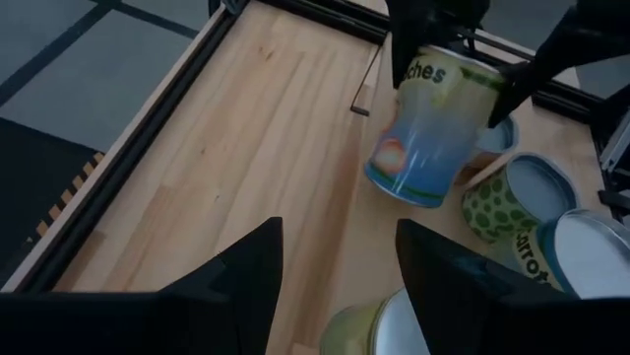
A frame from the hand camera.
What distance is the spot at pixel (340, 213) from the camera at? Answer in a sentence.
Looking through the camera, the spot at pixel (340, 213) is about 16.8 inches away.
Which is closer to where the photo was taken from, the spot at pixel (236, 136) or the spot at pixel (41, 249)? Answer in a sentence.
Out of the spot at pixel (236, 136) and the spot at pixel (41, 249), closest to the camera is the spot at pixel (41, 249).
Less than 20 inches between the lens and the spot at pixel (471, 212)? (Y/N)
Y
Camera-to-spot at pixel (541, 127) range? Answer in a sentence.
The scene depth at the spot at pixel (541, 127) is 24.2 inches.
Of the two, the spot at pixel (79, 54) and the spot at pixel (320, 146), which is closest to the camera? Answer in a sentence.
Between the spot at pixel (320, 146) and the spot at pixel (79, 54), the nearer to the camera turns out to be the spot at pixel (320, 146).
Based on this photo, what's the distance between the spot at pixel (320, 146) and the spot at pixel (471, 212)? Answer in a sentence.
The spot at pixel (320, 146) and the spot at pixel (471, 212) sit about 9.5 inches from each other.
